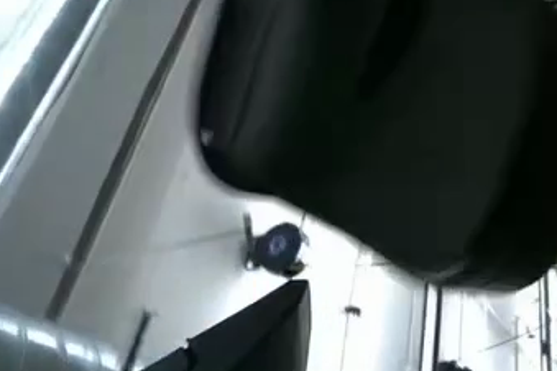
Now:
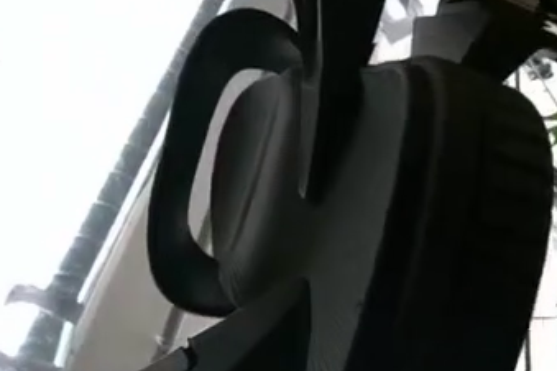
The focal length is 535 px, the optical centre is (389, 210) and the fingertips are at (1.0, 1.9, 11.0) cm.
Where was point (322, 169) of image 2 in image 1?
[384, 71]
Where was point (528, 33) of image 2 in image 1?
out of view
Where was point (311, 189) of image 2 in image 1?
[364, 87]
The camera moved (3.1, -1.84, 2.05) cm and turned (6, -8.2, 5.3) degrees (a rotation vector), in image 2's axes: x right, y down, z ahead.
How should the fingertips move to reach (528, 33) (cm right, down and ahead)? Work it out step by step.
Match in image 1: out of view, so can't triangulate
Depth by eye: about 16.6 cm
Right of the camera = (x - centre x) * depth / focal length = (528 - 389) * 16.6 / 535 = 4.3 cm
Down from the camera = (y - centre y) * depth / focal length = (33 - 210) * 16.6 / 535 = -5.5 cm
From the fingertips = (right, down, depth) - fingertips = (4.3, -5.5, 16.6) - (1.0, 1.9, 11.0) = (3.3, -7.4, 5.6) cm
Between the fingers? no
